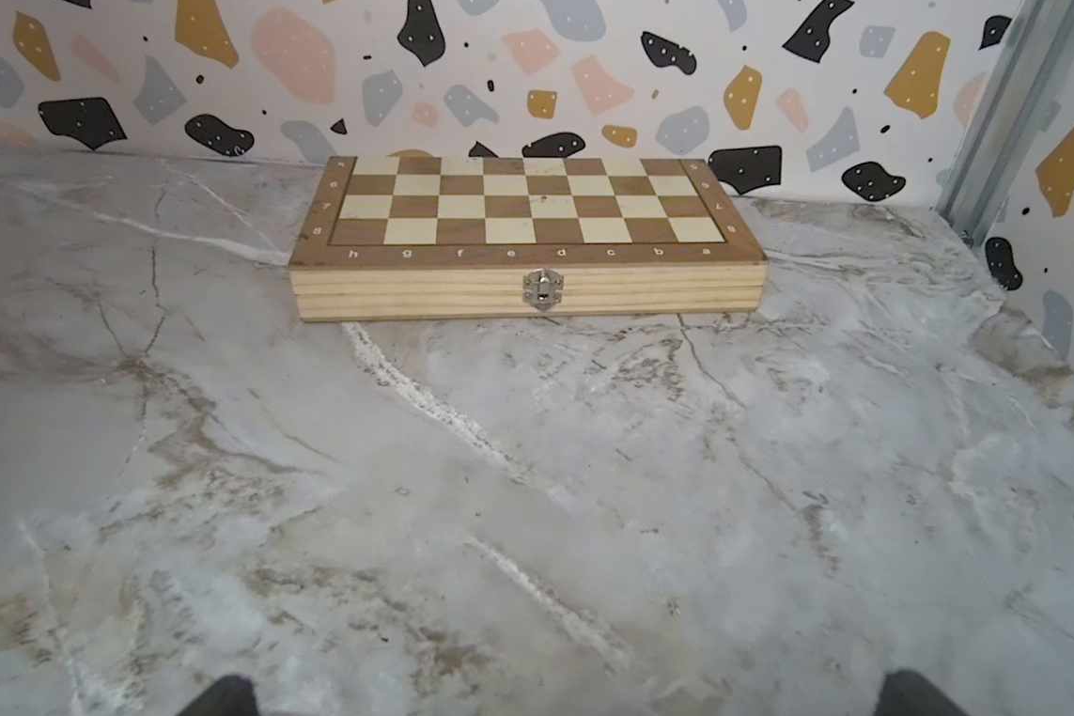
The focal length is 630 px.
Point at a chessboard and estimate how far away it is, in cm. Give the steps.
Position in the image: (428, 239)
Opposite edges: (298, 238), (749, 231)
Span in pixels = √((749 - 298)² + (238 - 231)²) = 451 px
Physical span ≈ 23.6 cm
Depth = focal length × physical span / span in pixels = 630 × 23.6 / 451 = 33.0 cm
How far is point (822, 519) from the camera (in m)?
0.246
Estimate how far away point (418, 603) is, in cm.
21.0
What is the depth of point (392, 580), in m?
0.215
